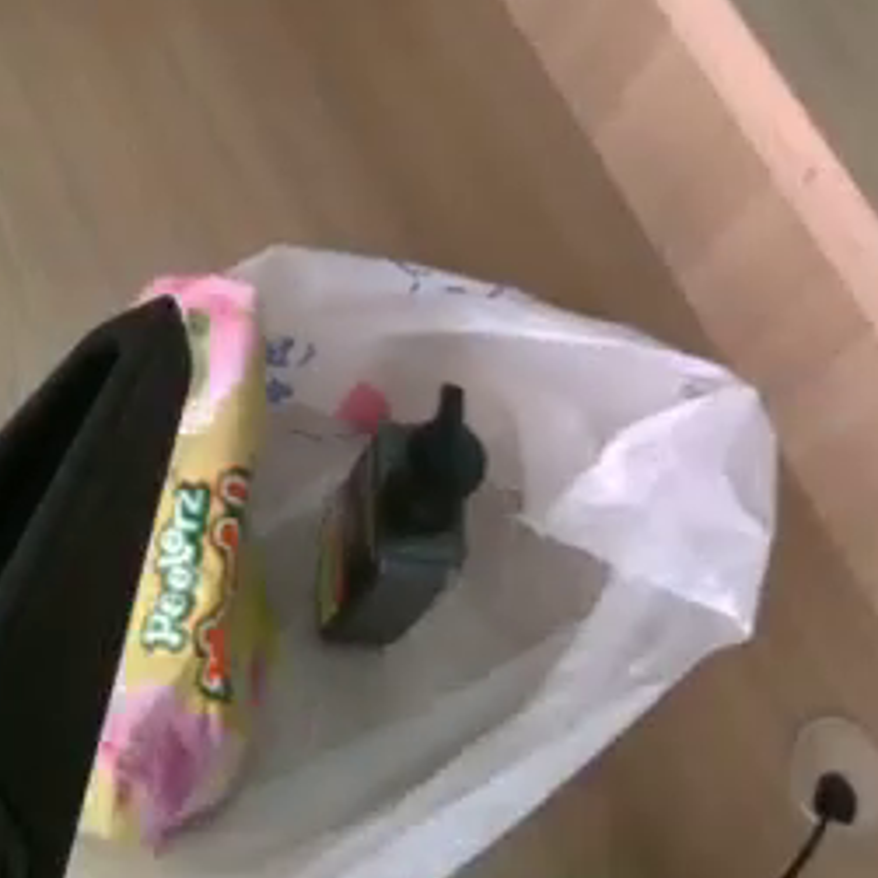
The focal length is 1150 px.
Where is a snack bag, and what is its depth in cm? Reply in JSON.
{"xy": [201, 631], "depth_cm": 37.2}
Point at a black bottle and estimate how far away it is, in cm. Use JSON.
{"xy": [393, 533], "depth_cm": 39.4}
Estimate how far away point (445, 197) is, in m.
0.575
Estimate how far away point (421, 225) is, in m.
0.563
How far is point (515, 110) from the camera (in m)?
0.615
